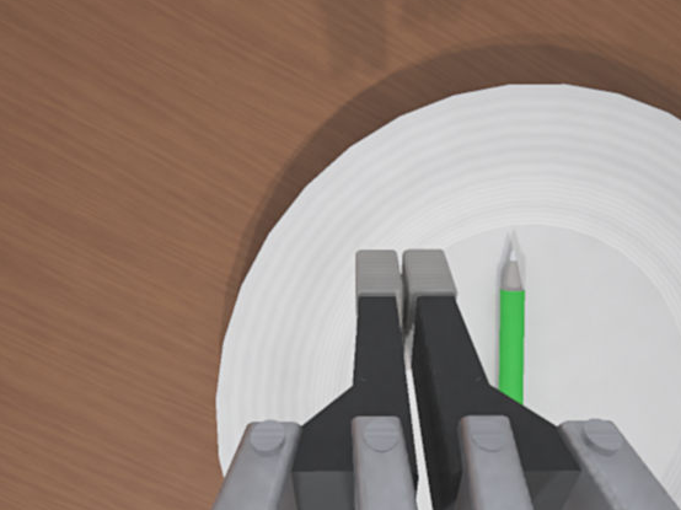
Going straight from the plate seen at <590, 266> to the surface at <443, 6> covers 12.1 cm.
In camera coordinates, the plate seen at <590, 266> has a depth of 16.8 cm.
Measured in 3D, the distance from the pen seen at <511, 332> to the surface at <167, 251> is 13.7 cm.
Going straight from the surface at <336, 186> to the surface at <106, 312> covers 10.2 cm.
The z-distance from the camera to the pen seen at <511, 332> is 15.9 cm.
The surface at <487, 280> has a depth from the camera of 16.6 cm.
The distance between the lens and the surface at <144, 229> is 16.2 cm.
By my estimate, the surface at <443, 6> is 16.1 cm from the camera.
